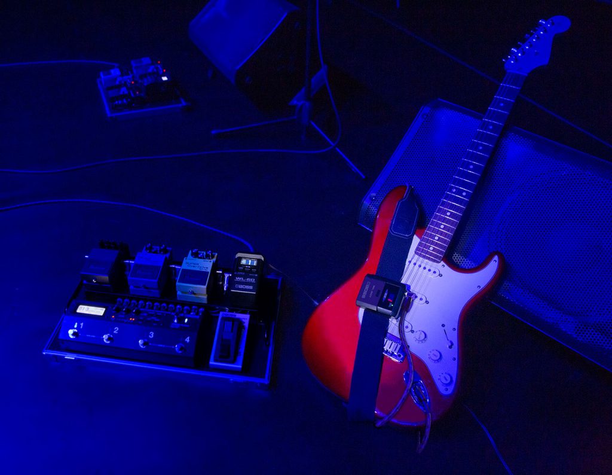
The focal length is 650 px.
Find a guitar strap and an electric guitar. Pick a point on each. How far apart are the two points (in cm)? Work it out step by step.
Guitar strap: pixel (381, 321), depth ≈ 127.4 cm
Electric guitar: pixel (424, 273), depth ≈ 132.5 cm
Offset across the image ≈ 13.1 cm
Depth offset = 132.5 - 127.4 = 5.1 cm
Straight-line distance = √(offset across the image² + depth offset²) = √(13.1² + 5.1²) = 14.1 cm
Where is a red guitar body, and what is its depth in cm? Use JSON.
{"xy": [346, 328], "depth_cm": 130.2}
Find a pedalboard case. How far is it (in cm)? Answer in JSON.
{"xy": [170, 315], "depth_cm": 133.2}
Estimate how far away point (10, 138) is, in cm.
184.1
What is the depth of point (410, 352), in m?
1.263
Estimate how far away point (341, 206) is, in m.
1.736
